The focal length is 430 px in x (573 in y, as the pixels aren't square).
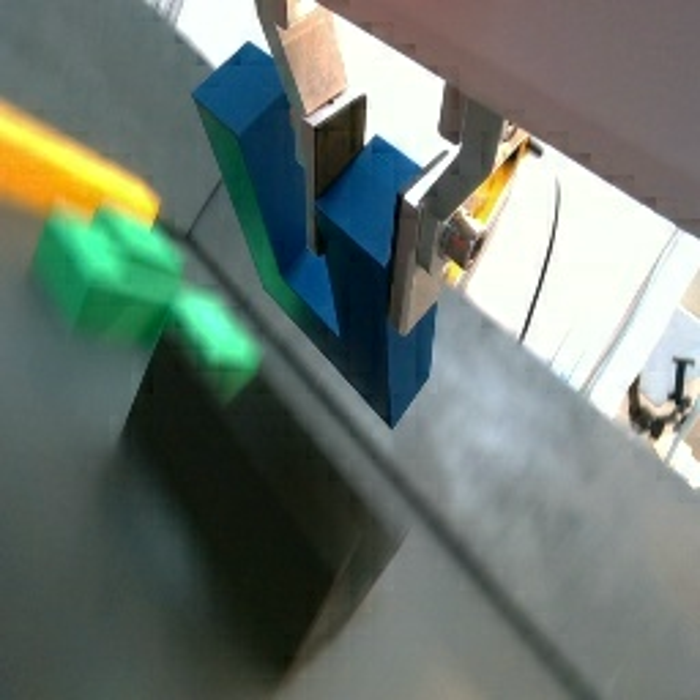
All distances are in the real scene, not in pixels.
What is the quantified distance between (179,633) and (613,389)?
0.507m

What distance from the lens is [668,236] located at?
0.469 metres

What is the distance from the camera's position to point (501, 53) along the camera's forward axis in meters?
0.065

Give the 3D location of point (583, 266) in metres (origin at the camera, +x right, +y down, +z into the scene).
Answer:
(0.295, -0.079, 0.518)

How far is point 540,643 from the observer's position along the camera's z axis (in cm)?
32.2

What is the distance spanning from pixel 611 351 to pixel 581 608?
24.5 cm

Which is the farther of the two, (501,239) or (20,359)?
(501,239)

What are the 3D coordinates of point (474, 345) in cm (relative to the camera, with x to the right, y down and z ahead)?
(14.3, -0.6, 46.1)

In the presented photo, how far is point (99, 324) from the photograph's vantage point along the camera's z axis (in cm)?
25.1

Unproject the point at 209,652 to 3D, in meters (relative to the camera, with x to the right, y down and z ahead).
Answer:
(-0.048, 0.081, 0.153)

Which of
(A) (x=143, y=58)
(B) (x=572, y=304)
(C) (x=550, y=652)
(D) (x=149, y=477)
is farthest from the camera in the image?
(B) (x=572, y=304)

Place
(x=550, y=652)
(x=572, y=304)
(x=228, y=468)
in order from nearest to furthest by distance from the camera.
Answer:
(x=228, y=468), (x=550, y=652), (x=572, y=304)

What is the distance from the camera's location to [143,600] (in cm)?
15.1

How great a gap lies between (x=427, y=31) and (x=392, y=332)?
8.6 cm

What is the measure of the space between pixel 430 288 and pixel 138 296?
203 mm

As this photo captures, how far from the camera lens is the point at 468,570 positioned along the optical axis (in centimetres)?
34.8

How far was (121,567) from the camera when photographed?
0.155 metres

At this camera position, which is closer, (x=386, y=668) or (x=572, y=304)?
(x=386, y=668)

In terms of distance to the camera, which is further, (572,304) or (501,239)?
(501,239)

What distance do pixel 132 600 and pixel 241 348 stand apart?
0.159 meters

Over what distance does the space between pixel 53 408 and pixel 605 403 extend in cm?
52.6

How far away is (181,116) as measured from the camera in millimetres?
527

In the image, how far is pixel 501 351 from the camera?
1.503ft
